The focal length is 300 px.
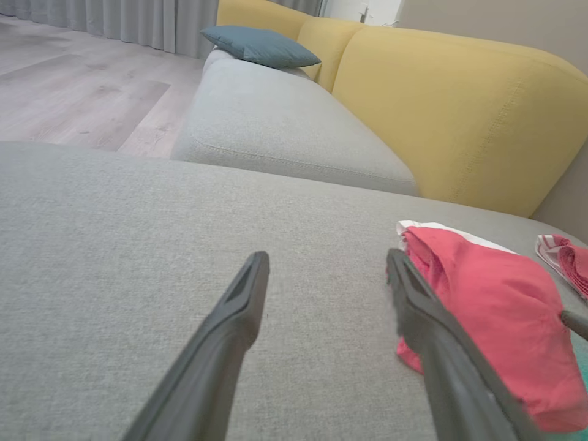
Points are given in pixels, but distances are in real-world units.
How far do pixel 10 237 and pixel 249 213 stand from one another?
0.618 feet

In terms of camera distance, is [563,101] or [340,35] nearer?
[563,101]

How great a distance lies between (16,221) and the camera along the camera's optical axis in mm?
251

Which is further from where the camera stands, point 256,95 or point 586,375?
point 256,95

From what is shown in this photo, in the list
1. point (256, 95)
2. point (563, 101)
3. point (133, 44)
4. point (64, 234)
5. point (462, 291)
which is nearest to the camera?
point (462, 291)

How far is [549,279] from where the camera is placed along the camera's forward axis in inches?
9.14

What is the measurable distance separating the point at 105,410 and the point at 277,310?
11.3 cm

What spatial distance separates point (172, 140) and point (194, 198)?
1186 mm

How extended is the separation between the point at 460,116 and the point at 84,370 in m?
0.776

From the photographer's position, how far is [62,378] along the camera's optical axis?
162mm

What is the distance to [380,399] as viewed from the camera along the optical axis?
183mm

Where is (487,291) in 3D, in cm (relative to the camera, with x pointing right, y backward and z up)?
(14.7, -21.1, -5.4)

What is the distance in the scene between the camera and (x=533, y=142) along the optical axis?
602 mm

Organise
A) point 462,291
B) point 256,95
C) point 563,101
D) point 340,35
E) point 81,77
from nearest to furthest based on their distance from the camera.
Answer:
point 462,291, point 563,101, point 256,95, point 340,35, point 81,77

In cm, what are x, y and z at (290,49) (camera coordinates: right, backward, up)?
(-1.5, -162.6, 91.2)

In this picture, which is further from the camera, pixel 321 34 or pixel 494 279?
pixel 321 34

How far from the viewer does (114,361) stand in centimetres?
17.4

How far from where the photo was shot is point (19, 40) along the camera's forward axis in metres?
2.241

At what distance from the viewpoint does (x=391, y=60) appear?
1.022 metres

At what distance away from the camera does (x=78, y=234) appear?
0.250 metres

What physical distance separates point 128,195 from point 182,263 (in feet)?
0.382

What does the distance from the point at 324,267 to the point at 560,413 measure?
20.0 centimetres

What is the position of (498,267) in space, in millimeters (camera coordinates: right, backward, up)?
(172, -232, -40)
